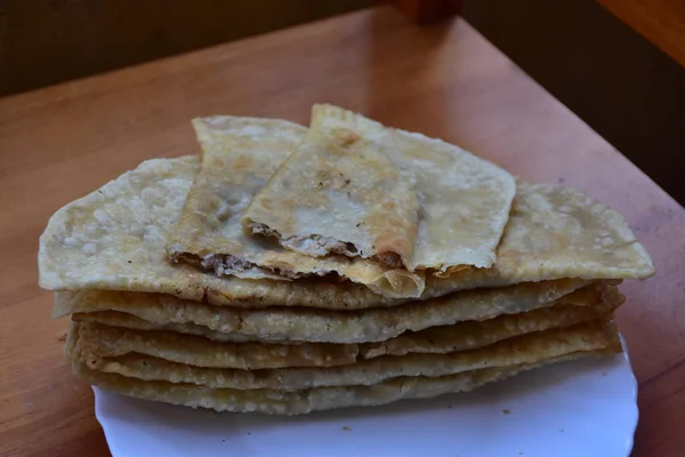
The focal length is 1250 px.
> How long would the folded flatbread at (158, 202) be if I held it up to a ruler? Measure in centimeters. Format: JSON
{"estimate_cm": 24.7}
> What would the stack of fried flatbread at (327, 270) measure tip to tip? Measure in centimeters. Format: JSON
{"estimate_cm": 24.8}
